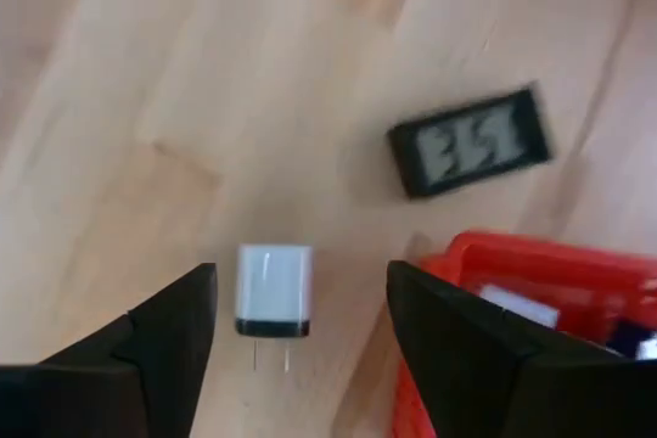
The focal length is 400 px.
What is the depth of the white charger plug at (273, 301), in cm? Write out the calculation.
Actual span ≈ 3.5 cm
Endpoints: (273, 245), (273, 337)
Span in pixels = 337 − 245 = 92 px
Distance from the camera = focal length × actual span ÷ span in pixels = 400 × 3.5 ÷ 92 = 15.2 cm
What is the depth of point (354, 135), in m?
0.18
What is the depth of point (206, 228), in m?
0.18
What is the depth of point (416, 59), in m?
0.18
